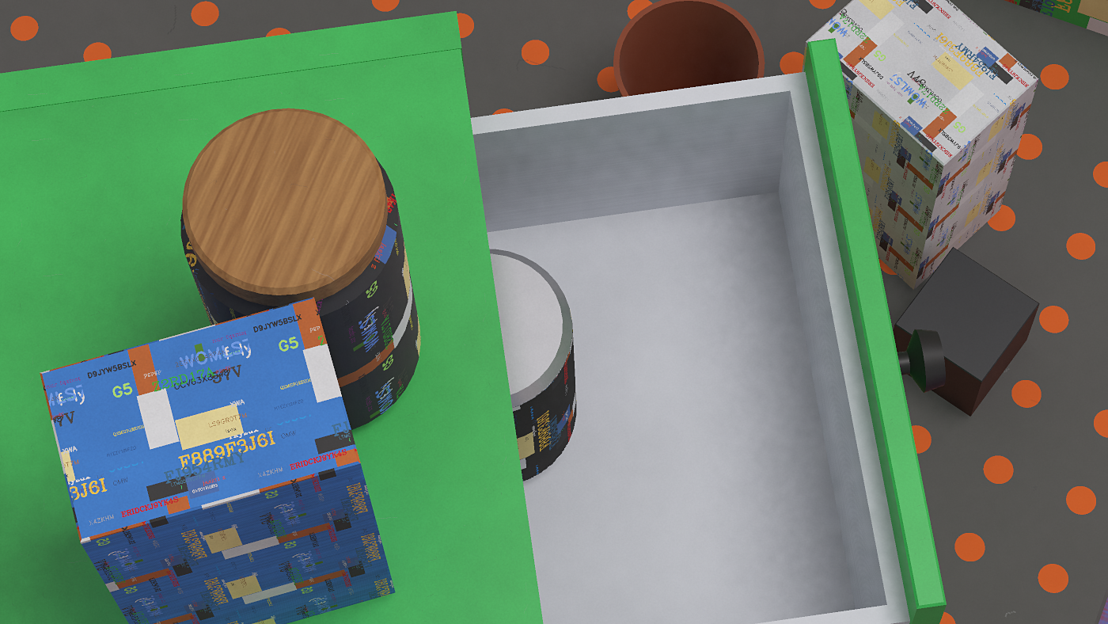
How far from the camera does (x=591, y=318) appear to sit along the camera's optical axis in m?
1.36

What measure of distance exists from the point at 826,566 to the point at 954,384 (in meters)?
0.22

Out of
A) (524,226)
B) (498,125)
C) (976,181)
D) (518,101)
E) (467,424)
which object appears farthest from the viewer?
(518,101)

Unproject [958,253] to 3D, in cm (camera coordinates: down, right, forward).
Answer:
(-3.0, 20.7, 150.2)

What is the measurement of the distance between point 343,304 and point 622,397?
0.31m

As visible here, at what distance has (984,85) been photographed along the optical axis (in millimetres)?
1416

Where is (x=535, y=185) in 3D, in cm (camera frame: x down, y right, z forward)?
(-5.7, -0.8, 133.3)

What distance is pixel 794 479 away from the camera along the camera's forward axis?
4.356 ft

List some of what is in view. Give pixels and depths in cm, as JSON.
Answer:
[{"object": "jar", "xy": [306, 240], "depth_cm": 104.4}, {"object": "cube", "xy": [969, 326], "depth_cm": 148.7}]

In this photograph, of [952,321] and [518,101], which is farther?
[518,101]

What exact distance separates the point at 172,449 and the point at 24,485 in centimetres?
18.6

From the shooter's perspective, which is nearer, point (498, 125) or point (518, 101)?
point (498, 125)

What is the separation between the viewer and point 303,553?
42.30 inches

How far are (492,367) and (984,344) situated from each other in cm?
38.4

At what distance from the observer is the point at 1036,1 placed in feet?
5.25

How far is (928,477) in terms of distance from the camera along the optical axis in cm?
151.4

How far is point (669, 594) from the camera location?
130.9 centimetres

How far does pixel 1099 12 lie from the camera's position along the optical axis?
158.2 cm
